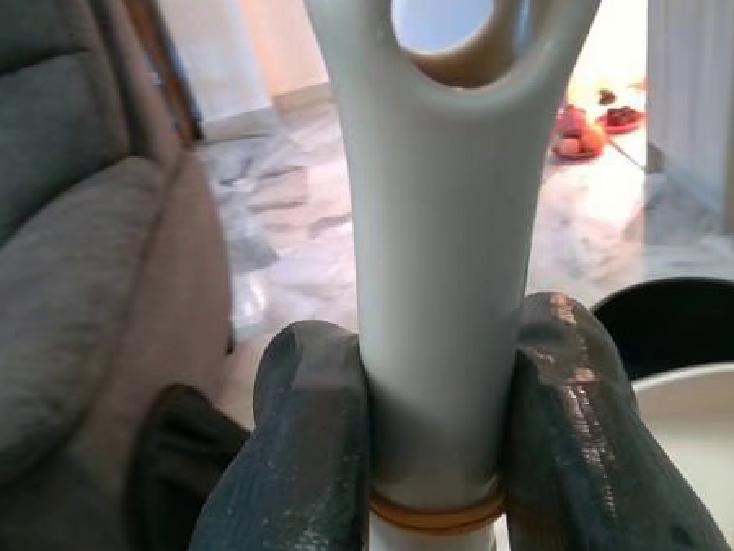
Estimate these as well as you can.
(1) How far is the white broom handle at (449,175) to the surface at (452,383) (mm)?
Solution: 26 mm
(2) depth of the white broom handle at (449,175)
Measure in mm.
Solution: 66 mm
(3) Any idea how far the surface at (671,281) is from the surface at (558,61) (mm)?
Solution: 952 mm
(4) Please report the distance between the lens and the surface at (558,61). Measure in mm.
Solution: 65 mm
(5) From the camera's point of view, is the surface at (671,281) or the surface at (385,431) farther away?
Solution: the surface at (671,281)
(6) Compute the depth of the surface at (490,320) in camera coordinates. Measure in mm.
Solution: 76 mm
